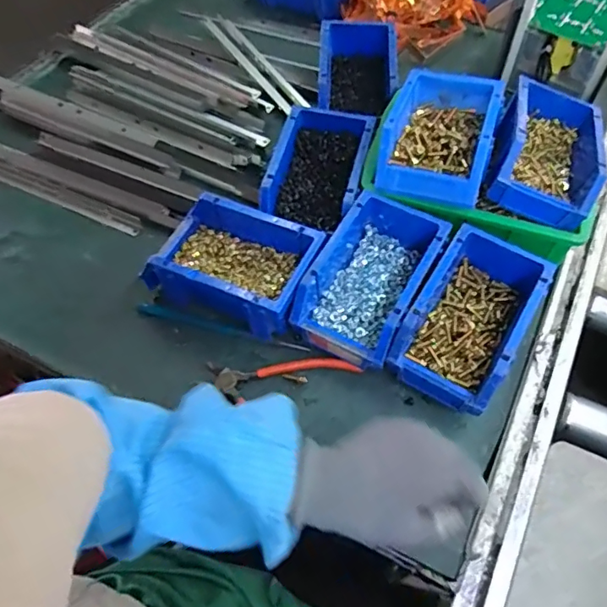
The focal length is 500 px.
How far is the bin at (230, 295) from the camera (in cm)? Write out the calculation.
Edge pixels: (144, 264), (287, 319)
Actual size ≈ 15.4 cm
Apparent size = √((287 − 144)² + (319 − 264)²) = 153 px
Depth = focal length × actual size ÷ apparent size = 500 × 15.4 ÷ 153 = 50.3 cm
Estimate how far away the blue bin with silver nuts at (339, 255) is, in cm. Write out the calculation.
Edge pixels: (402, 204), (328, 352)
Actual size ≈ 16.7 cm
Apparent size = √((402 − 328)² + (352 − 204)²) = 165 px
Depth = focal length × actual size ÷ apparent size = 500 × 16.7 ÷ 165 = 50.6 cm
